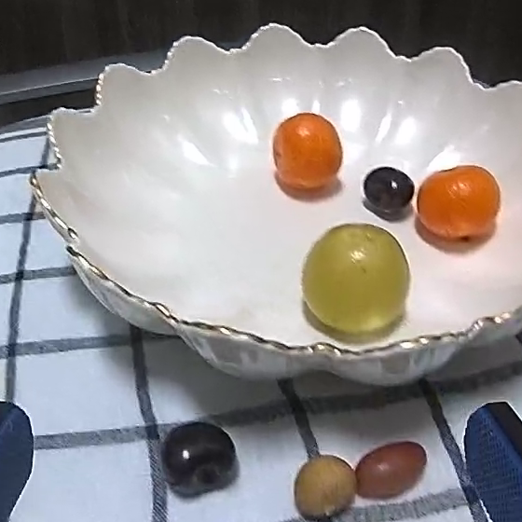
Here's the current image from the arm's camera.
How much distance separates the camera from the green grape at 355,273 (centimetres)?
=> roughly 23.2 centimetres
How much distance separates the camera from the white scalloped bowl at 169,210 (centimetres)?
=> roughly 32.5 centimetres
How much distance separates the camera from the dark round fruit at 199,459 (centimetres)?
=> roughly 19.5 centimetres
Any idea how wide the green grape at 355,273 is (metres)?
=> roughly 0.046 metres
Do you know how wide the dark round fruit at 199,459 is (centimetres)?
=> roughly 2.6 centimetres
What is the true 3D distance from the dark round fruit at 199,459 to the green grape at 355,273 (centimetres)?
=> roughly 9.7 centimetres
